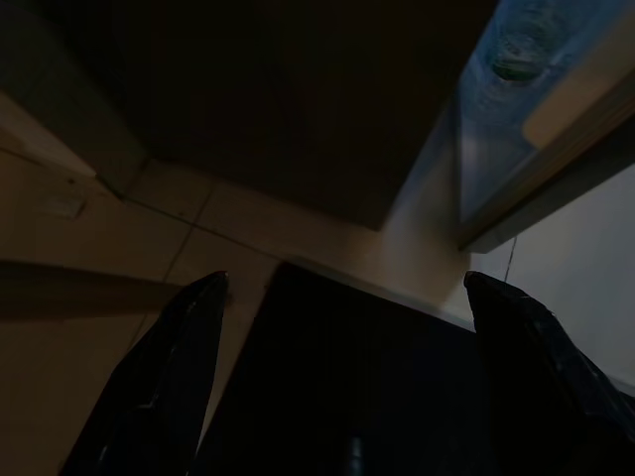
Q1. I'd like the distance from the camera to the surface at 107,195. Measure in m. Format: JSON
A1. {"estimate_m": 0.814}

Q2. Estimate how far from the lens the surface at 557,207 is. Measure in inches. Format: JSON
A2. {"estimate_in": 19.3}

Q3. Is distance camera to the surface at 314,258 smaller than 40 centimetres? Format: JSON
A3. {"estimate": false}

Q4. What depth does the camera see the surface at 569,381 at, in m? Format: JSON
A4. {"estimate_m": 0.067}

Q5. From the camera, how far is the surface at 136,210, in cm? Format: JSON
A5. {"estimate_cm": 80.2}

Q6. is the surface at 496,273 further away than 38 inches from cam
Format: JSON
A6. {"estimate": false}

